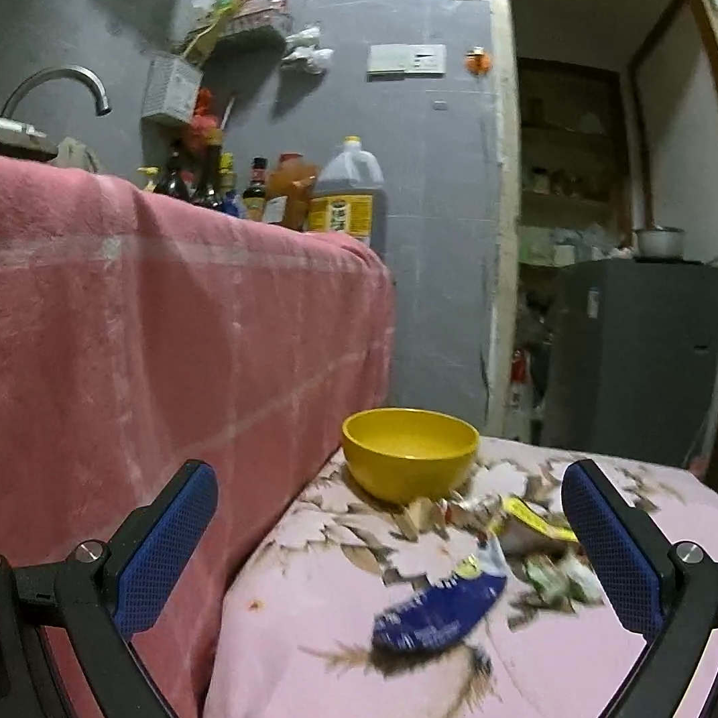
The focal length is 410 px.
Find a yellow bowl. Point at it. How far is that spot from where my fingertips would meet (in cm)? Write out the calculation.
Where the fingertips would meet: pixel (384, 453), depth: about 13.1 cm
Yellow bowl: pixel (391, 461), depth: about 34.3 cm
Ahead = object depth - fingertip depth = 34.3 - 13.1 = 21.2 cm
Right of the fingertips: about 0.6 cm
Down from the fingertips: about 6.4 cm
Total distance = sqrt(ahead^2 + right^2 + down^2) = sqrt(21.2^2 + 0.6^2 + 6.4^2) = 22.2 cm
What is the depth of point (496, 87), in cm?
74.5
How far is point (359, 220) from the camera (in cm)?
66.8
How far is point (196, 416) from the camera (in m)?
0.198
